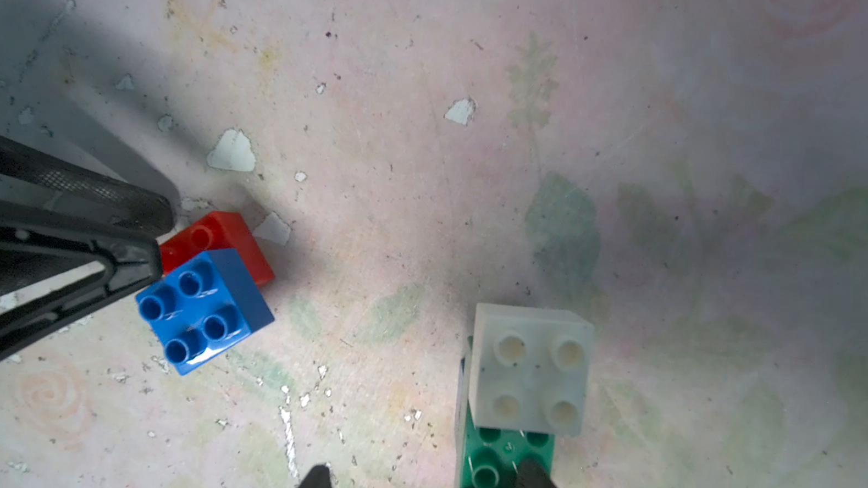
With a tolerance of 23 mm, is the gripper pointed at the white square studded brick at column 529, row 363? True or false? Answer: False
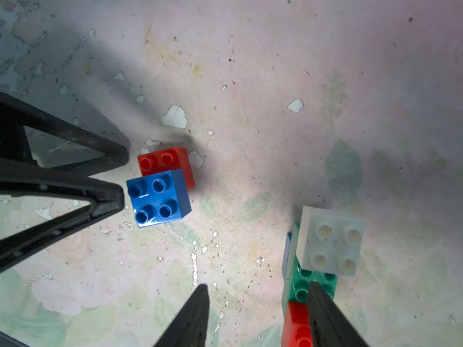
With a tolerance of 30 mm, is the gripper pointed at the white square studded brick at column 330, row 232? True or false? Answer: False
